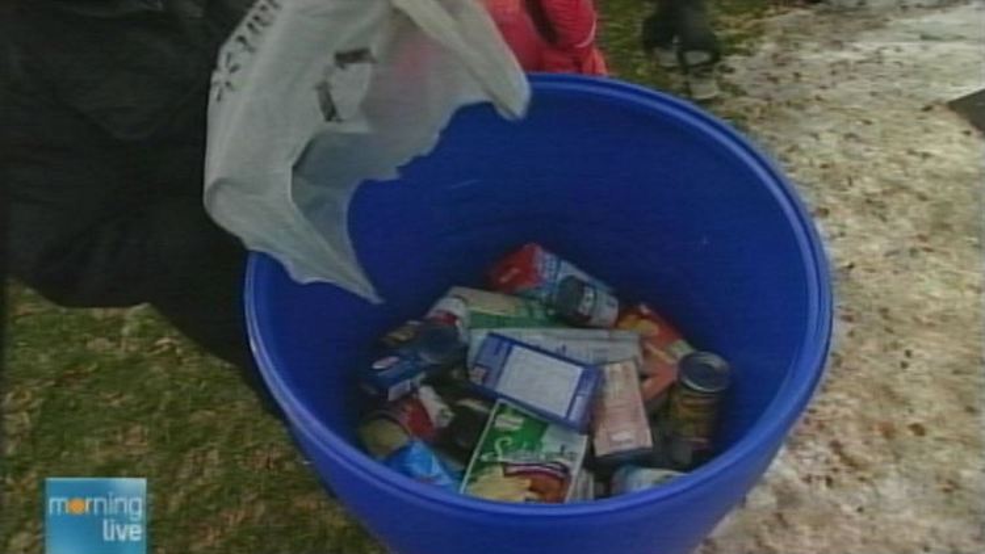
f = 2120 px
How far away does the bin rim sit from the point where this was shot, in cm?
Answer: 193 cm, roughly.
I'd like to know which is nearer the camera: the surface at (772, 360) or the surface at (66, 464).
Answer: The surface at (772, 360) is nearer.
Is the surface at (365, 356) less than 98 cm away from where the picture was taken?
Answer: no
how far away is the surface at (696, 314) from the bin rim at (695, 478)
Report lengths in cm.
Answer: About 47 cm, straight-line.
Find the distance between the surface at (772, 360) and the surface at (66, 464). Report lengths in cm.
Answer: That's roughly 91 cm.
